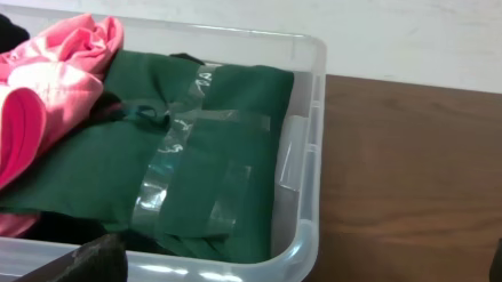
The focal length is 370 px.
**Question:** up/down in my cam frame to face the pink garment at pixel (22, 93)
**Answer:** up

**Question:** How far should the hand move laterally to line up with the pink garment, in inches? No need to be exact. Just the number. Use signs: + is right.
**Answer:** -5

**Question:** If the jaws kept going straight ahead, would they pass within 2 inches of the dark cloth at pixel (84, 183)?
**Answer:** No.

